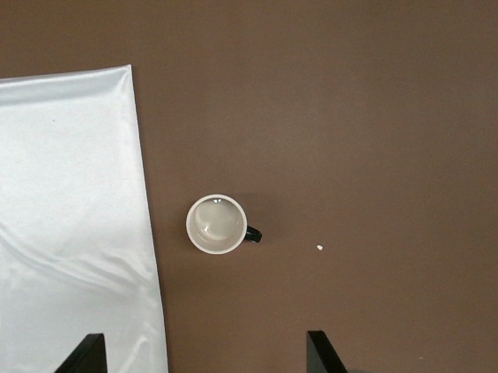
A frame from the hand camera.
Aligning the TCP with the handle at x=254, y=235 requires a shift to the right.
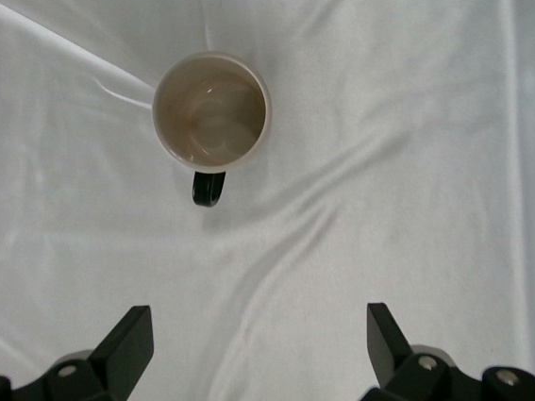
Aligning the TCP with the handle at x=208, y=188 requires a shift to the left.
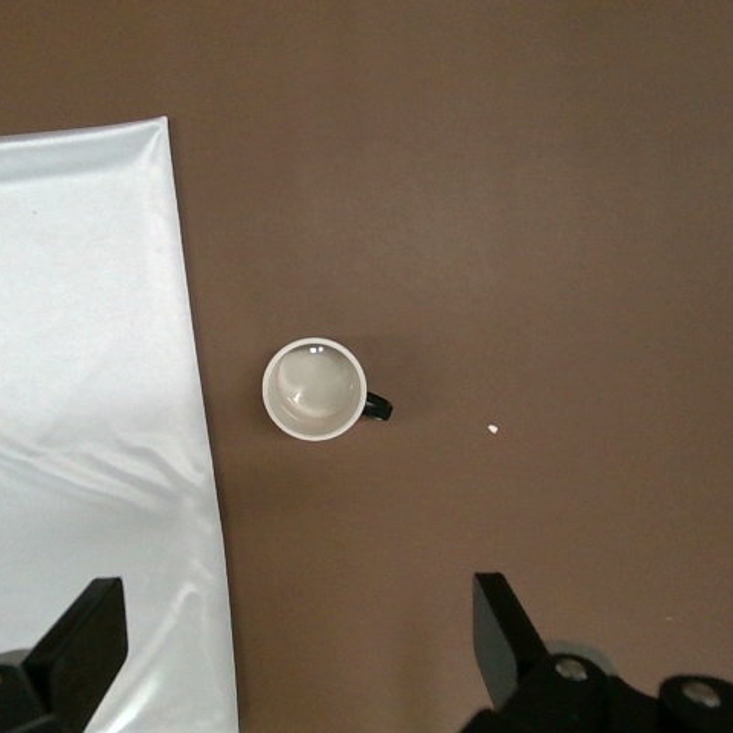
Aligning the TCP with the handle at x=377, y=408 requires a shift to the right.
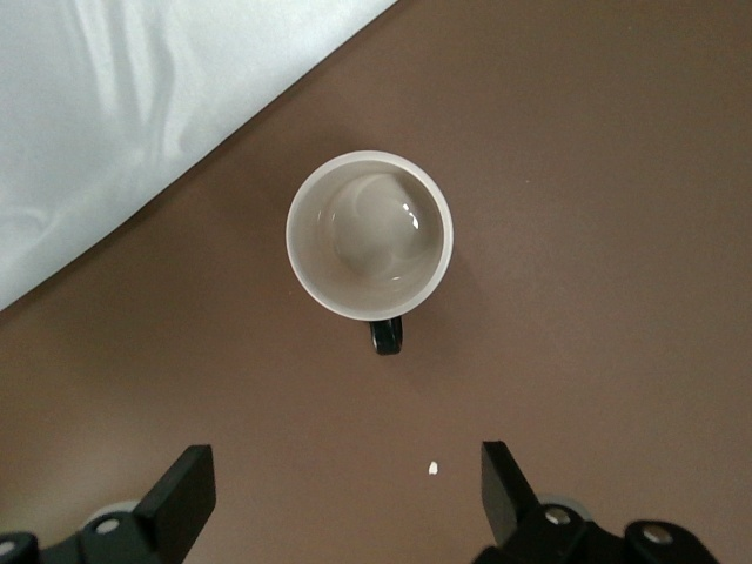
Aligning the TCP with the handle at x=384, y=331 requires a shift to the right.
